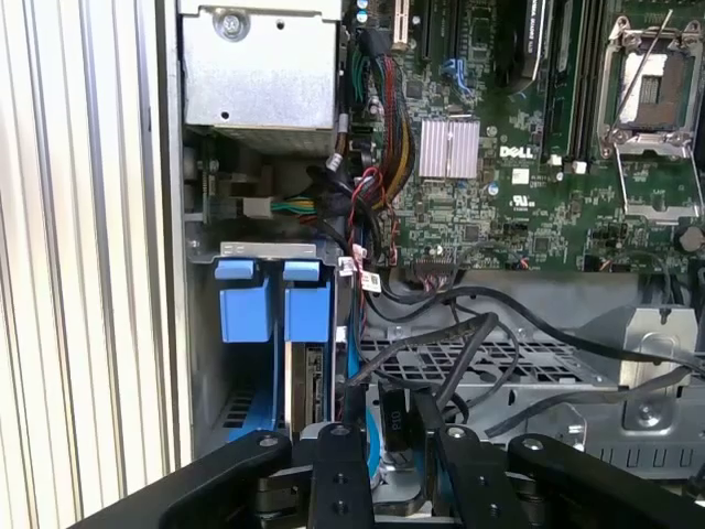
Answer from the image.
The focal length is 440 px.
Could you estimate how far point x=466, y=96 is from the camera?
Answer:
~0.323 m
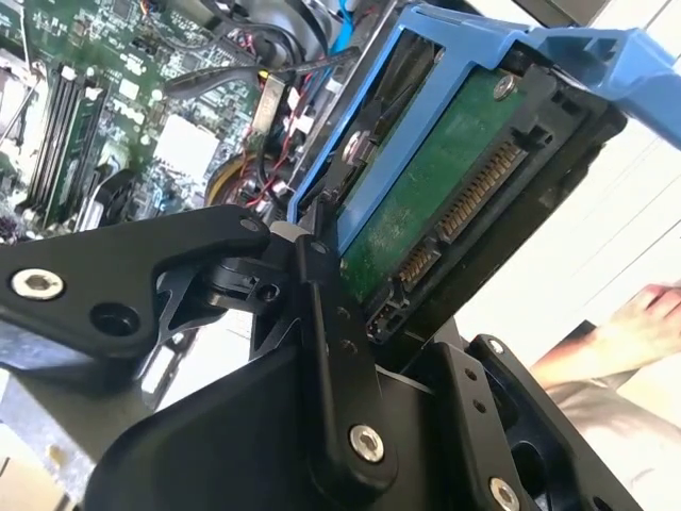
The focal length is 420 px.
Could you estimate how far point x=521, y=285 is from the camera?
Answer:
~0.437 m
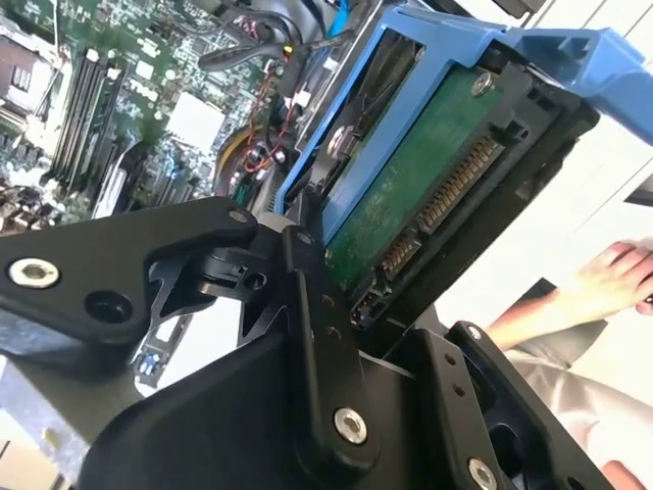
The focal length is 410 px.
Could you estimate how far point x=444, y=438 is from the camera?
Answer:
~0.074 m
